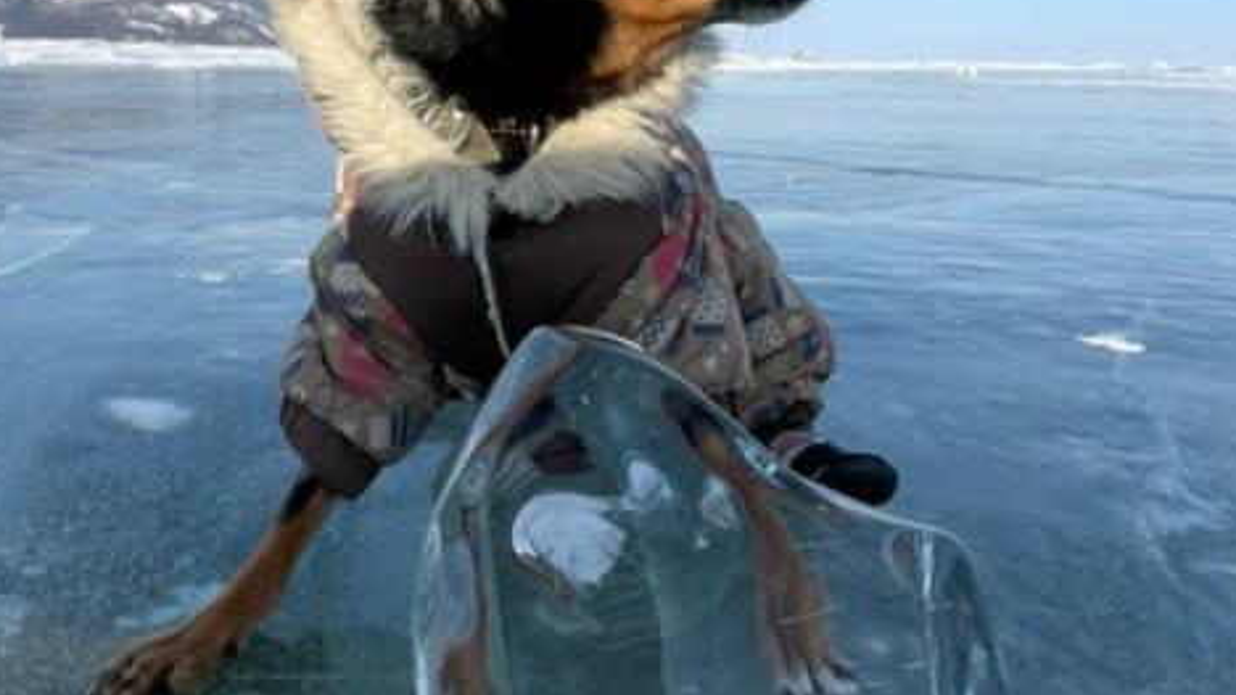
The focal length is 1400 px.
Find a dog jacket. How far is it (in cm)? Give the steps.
Location: (505, 231)
Edges: (270, 9), (790, 447)
Size in the image = sqrt((790 - 270)**2 + (447 - 9)**2) = 680 px
Physical size ~ 22.3 cm
Depth = focal length * physical size / size in the image = 1400 * 22.3 / 680 = 45.9 cm
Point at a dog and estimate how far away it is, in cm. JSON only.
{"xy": [529, 173], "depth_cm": 44.7}
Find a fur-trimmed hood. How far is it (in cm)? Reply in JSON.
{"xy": [402, 99], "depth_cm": 48.1}
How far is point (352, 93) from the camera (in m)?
0.48
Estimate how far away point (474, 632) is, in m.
0.33
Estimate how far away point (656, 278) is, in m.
0.46
